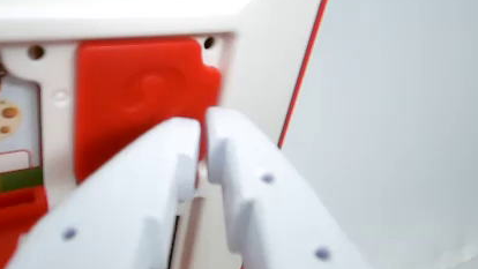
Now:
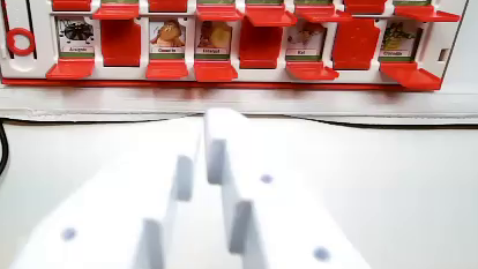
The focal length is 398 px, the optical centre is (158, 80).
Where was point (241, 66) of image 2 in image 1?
out of view
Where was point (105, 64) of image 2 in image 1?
out of view
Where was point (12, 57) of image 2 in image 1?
out of view
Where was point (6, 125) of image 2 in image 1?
out of view
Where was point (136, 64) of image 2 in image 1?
out of view
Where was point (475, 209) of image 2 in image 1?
out of view
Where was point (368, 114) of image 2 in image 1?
out of view
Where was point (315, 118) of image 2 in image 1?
out of view
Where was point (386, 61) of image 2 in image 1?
out of view
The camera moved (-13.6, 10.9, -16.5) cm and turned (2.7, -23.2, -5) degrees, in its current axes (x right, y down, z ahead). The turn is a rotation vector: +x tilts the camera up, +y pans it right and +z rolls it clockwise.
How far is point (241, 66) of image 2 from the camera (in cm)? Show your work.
Same point in image 1: out of view, so can't triangulate
Estimated depth: about 27.7 cm
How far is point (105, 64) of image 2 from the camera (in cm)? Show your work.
Same point in image 1: out of view, so can't triangulate
Estimated depth: about 27.6 cm
